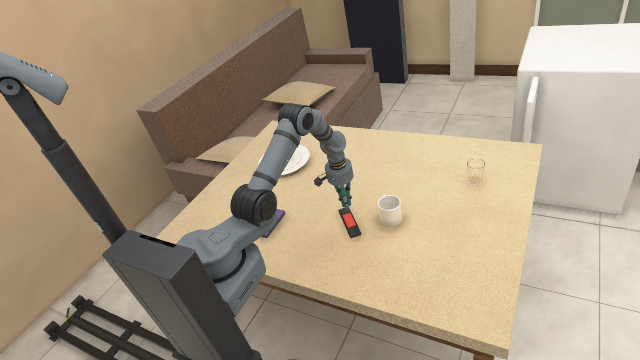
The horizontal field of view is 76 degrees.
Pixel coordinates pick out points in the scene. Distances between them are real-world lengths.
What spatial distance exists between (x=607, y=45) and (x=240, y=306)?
223.5 cm

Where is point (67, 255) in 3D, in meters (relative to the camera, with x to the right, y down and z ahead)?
(-1.706, 0.510, 2.752)

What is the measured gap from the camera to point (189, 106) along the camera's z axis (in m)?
2.620

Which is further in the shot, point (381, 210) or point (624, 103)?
point (624, 103)

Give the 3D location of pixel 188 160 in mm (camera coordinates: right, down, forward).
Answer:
(-854, -127, 2646)

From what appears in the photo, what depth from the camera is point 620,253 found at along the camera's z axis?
2169 mm

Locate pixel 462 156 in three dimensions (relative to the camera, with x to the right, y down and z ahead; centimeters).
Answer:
(66.2, -10.9, 189.2)

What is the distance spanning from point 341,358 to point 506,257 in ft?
3.360

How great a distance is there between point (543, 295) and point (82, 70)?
3.049 metres

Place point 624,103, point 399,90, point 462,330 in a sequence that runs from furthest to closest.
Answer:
point 399,90 > point 624,103 > point 462,330

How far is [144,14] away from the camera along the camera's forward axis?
9.849 feet

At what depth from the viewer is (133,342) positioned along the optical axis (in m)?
2.349

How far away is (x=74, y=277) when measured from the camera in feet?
9.242

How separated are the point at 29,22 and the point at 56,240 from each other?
1348 mm

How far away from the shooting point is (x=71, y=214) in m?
2.737

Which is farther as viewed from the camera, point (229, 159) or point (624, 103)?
point (229, 159)

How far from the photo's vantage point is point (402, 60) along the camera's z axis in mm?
4028

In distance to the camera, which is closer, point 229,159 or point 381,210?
point 381,210

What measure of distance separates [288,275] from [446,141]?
3.398 feet

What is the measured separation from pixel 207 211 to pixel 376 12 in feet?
9.113

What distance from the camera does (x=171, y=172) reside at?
2.624m

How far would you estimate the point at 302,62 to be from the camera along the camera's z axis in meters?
3.710

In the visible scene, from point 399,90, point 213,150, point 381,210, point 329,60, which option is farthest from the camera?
point 399,90
